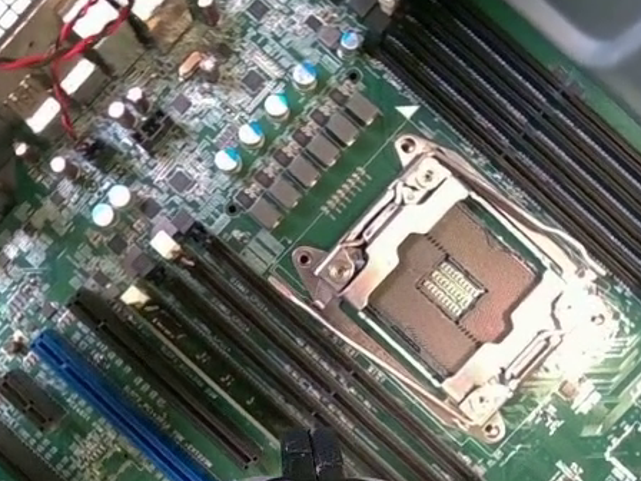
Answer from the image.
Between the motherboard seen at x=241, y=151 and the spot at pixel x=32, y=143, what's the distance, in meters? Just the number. 0.079
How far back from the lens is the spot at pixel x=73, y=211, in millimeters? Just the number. 206
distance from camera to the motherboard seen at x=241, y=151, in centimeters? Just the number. 21.0
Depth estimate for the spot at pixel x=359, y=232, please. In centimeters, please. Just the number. 20.8
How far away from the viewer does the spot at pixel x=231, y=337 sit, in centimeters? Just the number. 20.1
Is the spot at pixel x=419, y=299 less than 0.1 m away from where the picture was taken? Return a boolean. false
